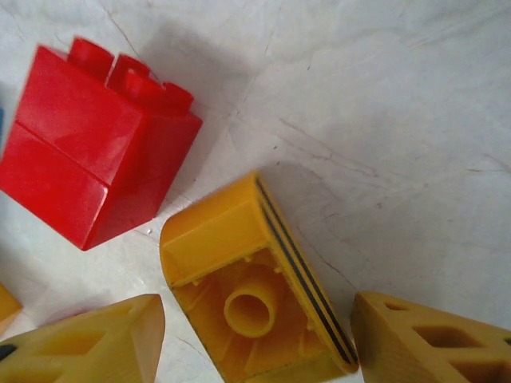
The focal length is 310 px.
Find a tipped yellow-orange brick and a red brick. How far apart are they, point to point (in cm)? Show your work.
Tipped yellow-orange brick: pixel (255, 306), depth ≈ 8.5 cm
Red brick: pixel (92, 152), depth ≈ 7.1 cm
Gap across the image ≈ 5.5 cm
Depth gap = 8.5 − 7.1 = 1.4 cm
Total distance = √(gap across the image² + depth gap²) = √(5.5² + 1.4²) = 5.7 cm
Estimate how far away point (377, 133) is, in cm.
8.4
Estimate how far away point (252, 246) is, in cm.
7.3
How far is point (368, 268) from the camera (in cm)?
9.1
